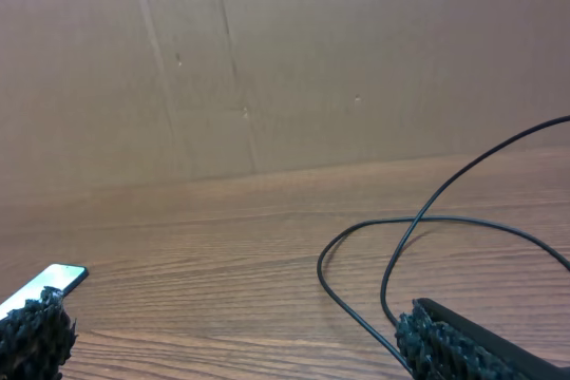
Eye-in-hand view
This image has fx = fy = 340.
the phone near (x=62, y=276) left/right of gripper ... left
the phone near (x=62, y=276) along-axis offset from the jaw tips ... 11.5 in
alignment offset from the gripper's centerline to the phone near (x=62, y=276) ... 9.6 in to the left and 8.9 in down
